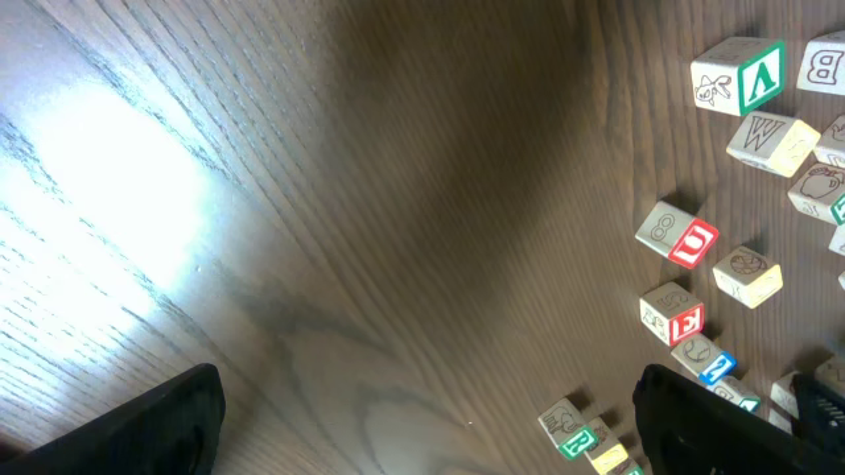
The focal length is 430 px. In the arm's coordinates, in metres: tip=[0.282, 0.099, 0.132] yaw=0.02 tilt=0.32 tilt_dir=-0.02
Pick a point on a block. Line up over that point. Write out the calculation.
Block: at (737, 71)
Spot straight below the gripper: (333, 181)
Offset right in the picture: about 0.211 m
Offset up in the picture: about 0.052 m
Picture right, in the arm's axes = (cos(yaw), sin(yaw)) = (cos(0.02), sin(0.02)) = (1.000, 0.020)
Picture up, in the arm's axes = (-sin(yaw), cos(yaw)) = (-0.020, 1.000)
Move = offset right * picture right + offset up * picture up = 0.211 * (1.000, 0.020) + 0.052 * (-0.020, 1.000) = (0.210, 0.056) m
Goal = tip + move = (0.282, 0.099) + (0.210, 0.056) = (0.492, 0.155) m
Length of the move = sqrt(0.210^2 + 0.056^2) = 0.217 m
Lined up already (within 0.02 m)? 0.217 >= 0.02, so no
